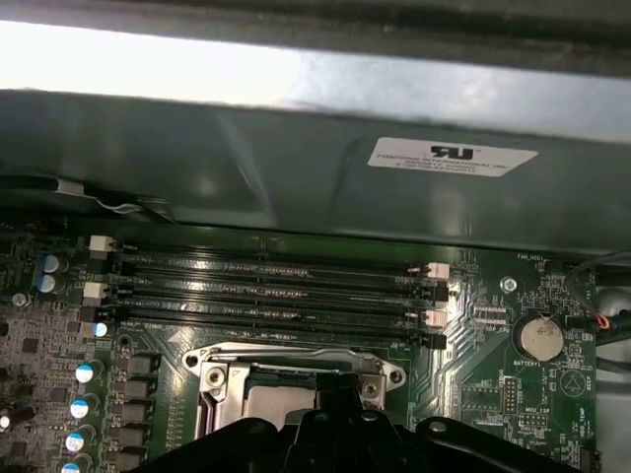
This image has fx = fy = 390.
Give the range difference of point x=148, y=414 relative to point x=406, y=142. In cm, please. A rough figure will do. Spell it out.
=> ten centimetres
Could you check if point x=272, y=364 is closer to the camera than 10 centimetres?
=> nope
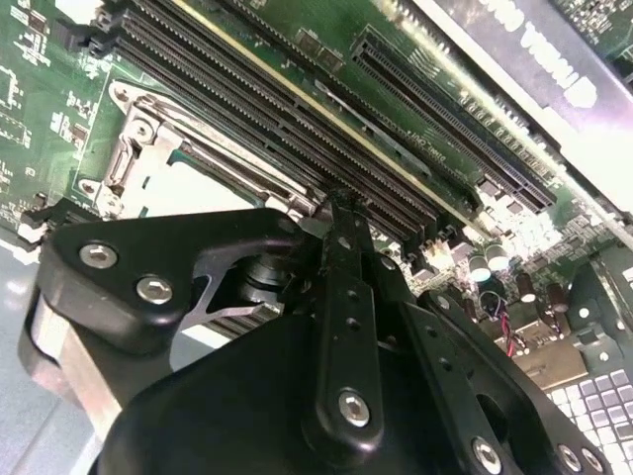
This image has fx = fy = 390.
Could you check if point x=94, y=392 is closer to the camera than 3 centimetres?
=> nope
